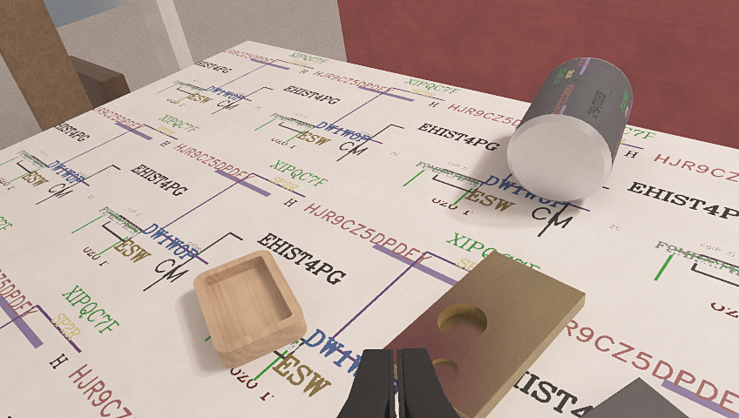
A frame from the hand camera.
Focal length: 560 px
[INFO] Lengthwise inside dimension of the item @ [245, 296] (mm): 69 mm
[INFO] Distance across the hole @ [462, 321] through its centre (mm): 29 mm
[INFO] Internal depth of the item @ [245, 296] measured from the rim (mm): 8 mm
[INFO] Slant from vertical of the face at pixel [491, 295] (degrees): 90°
